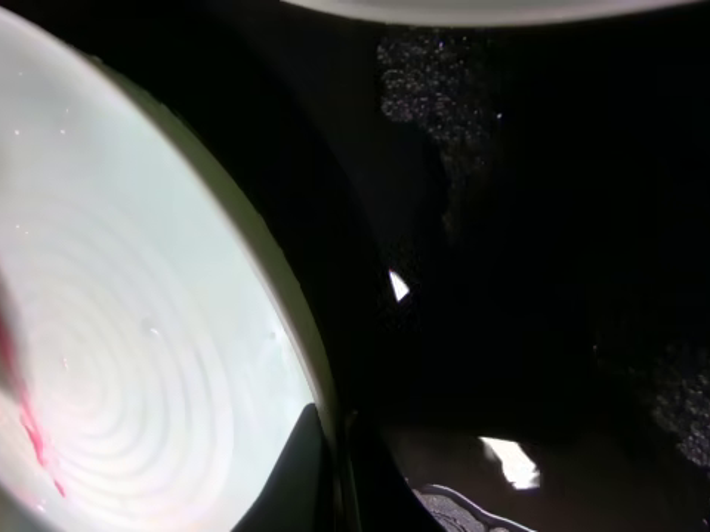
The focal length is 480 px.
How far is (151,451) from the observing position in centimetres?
13.1

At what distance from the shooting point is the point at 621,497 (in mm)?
88

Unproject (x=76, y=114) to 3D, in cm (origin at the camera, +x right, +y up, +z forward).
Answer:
(-6.3, 3.4, 10.3)

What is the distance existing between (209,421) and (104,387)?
36 mm

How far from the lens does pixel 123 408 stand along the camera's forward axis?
5.12 inches

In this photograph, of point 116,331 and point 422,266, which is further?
point 116,331

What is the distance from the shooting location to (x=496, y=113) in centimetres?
7.5

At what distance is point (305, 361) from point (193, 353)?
0.035m

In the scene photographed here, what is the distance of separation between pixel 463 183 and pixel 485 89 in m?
0.015

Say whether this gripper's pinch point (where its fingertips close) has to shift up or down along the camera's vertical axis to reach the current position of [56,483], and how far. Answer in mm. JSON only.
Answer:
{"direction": "down", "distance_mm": 39}

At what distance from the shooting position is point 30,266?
0.126 m

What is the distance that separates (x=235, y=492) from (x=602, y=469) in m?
0.085

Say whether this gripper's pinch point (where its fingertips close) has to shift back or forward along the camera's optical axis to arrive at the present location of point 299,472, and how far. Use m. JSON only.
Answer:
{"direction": "back", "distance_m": 0.029}

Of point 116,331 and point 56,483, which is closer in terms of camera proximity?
point 116,331

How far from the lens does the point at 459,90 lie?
0.075 metres

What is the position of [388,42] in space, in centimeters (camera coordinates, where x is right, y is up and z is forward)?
(0.5, 3.4, 7.4)

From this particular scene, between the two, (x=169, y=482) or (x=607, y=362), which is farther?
(x=169, y=482)

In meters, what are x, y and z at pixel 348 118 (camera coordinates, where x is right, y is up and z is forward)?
(-0.001, 0.025, 0.081)

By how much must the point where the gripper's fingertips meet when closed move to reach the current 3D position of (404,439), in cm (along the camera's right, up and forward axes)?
(1.7, -0.2, 0.6)

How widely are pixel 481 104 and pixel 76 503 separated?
17.1 centimetres

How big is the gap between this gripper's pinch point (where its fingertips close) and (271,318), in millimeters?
27

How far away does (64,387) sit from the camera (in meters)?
0.137

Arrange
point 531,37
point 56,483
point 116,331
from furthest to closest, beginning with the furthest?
point 56,483, point 116,331, point 531,37

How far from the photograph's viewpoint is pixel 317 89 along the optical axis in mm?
82

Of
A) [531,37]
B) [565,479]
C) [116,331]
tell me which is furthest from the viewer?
[116,331]

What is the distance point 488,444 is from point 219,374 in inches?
2.41

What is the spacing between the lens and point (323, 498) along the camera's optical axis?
0.066 metres
